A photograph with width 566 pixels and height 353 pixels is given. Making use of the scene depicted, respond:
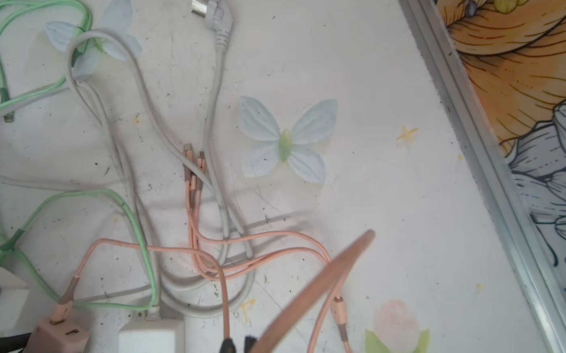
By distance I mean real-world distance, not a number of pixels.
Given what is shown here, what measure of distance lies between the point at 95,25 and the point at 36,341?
312 millimetres

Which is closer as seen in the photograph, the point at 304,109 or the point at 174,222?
the point at 174,222

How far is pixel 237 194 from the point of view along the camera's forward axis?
0.27 metres

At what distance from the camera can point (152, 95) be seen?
0.28 metres

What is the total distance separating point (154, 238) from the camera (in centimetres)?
24.9

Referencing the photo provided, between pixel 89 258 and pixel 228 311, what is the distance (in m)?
0.15

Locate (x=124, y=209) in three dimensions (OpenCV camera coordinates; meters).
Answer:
(-0.160, 0.031, 0.248)

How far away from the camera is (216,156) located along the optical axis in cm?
27.5

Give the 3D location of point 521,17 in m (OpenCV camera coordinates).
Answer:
(0.223, -0.142, 0.314)

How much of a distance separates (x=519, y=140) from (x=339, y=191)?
21.2cm

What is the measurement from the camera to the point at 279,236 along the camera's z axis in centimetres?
26.5

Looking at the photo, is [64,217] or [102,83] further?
[102,83]

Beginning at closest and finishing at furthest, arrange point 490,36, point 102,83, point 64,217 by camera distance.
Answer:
point 64,217 → point 102,83 → point 490,36

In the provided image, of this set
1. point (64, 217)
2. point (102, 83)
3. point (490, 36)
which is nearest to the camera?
point (64, 217)

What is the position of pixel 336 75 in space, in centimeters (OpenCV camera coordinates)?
(5.3, -9.9, 31.0)

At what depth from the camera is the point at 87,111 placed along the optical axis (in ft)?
0.83

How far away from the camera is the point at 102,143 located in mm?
264

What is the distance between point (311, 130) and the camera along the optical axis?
29.3cm

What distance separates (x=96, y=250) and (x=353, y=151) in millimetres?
276

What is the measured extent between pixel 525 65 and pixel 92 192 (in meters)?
0.45

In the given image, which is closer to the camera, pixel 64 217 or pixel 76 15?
pixel 64 217

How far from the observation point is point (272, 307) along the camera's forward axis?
24.9 cm

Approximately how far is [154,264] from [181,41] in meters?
0.23
